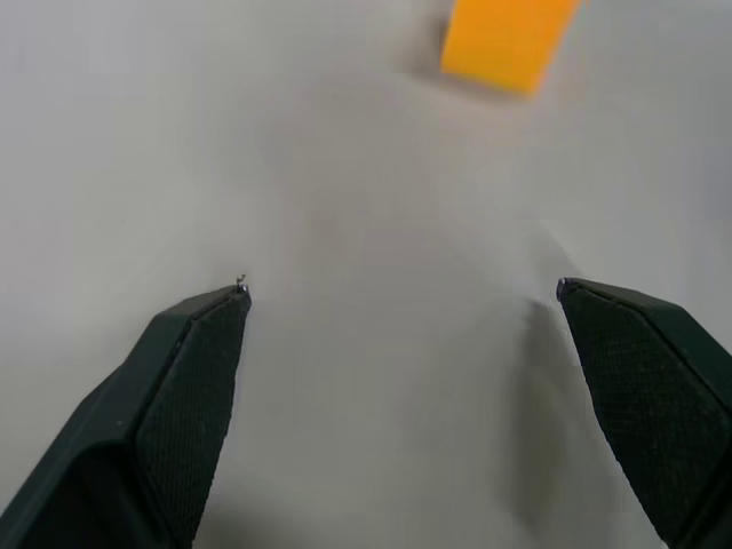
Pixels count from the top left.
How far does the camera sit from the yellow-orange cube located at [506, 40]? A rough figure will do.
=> Somewhere near 0.12 m.
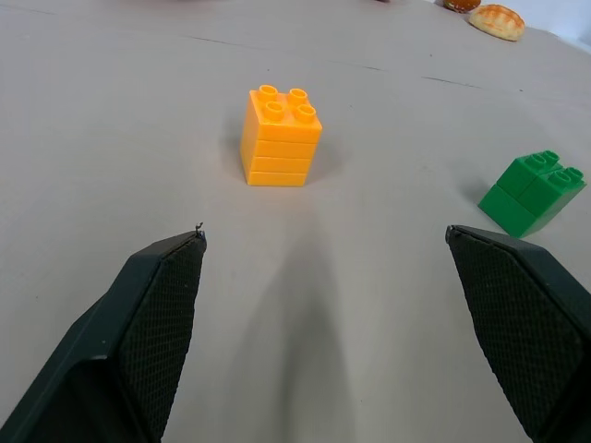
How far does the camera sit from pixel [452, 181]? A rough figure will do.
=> Somewhere near 0.25 m.
